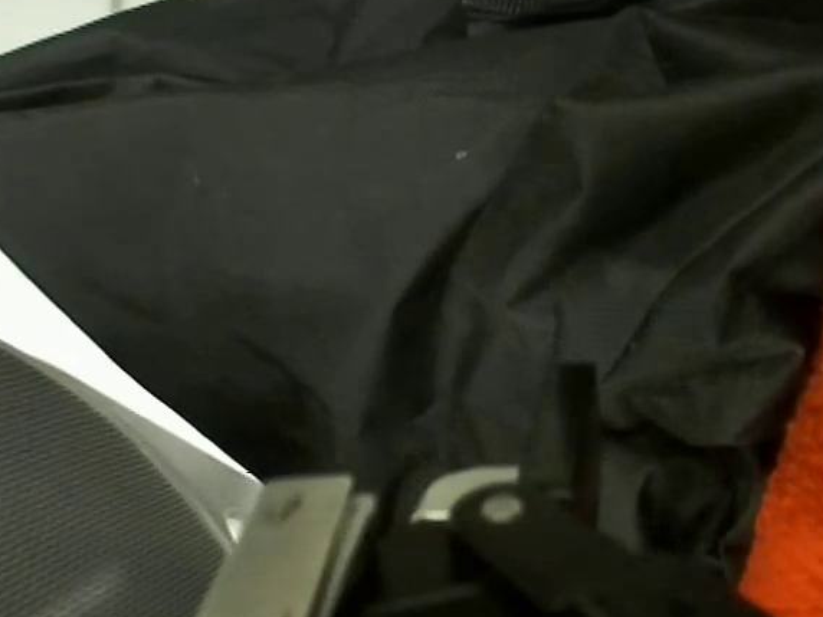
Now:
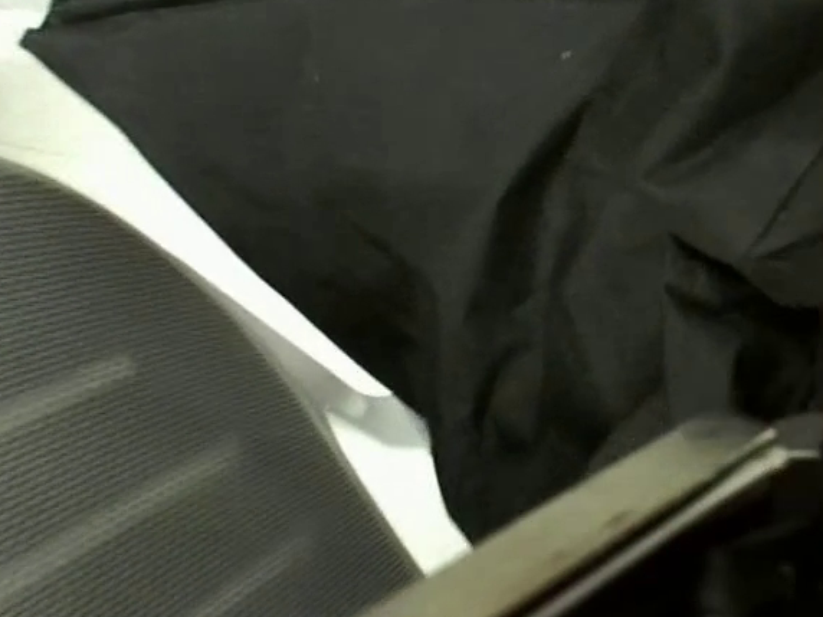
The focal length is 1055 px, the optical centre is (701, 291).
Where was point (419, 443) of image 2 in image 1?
hidden
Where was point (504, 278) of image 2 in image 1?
[403, 389]
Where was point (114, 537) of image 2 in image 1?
out of view
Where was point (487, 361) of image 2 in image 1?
[388, 476]
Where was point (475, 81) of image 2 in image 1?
[365, 183]
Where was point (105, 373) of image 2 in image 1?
out of view
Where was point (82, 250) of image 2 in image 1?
out of view
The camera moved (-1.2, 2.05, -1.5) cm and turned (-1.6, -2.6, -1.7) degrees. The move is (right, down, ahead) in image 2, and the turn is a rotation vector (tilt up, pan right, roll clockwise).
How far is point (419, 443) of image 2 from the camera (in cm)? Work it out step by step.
Match in image 1: hidden, so can't triangulate
Estimated depth ≈ 45.9 cm
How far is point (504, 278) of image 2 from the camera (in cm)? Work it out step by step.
Match in image 1: (403, 389)
Lens distortion: small
Corrected for the turn = (403, 389) rotated by (1.6, 2.6, 1.7) degrees = (452, 350)
Parallax in y = 350 - 278 = 72 px
Pixels from centre = 350 - 291 = 59 px
Depth = (focal length * move down - pixels from centre * move ahead) / parallax = (1055 * 2.05 - 59 * (-1.5)) / 72 = (2162.75 - (-88.5)) / 72 = 2251.25 / 72 = 31.3 cm
